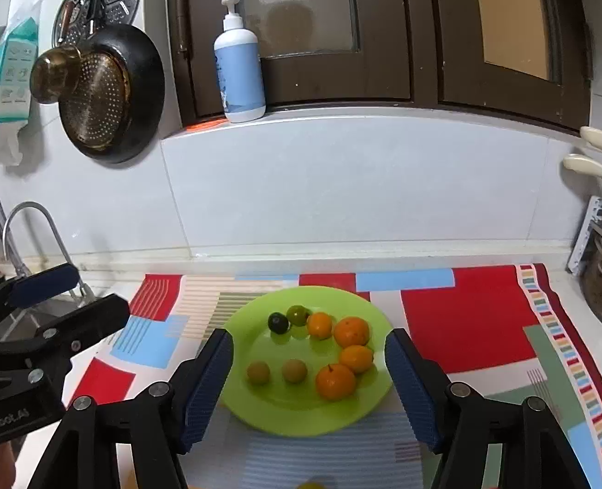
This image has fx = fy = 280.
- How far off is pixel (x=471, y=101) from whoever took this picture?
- 33.9 centimetres.
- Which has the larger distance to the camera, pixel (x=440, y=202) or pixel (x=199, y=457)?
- Pixel (x=440, y=202).
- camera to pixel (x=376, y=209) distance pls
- 38.8 centimetres.
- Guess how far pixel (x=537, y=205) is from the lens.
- 34.3 centimetres.
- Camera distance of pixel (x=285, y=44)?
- 35.0 centimetres.
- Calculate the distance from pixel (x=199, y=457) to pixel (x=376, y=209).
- 37.9 centimetres.
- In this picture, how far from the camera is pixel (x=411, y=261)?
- 40.7 centimetres.
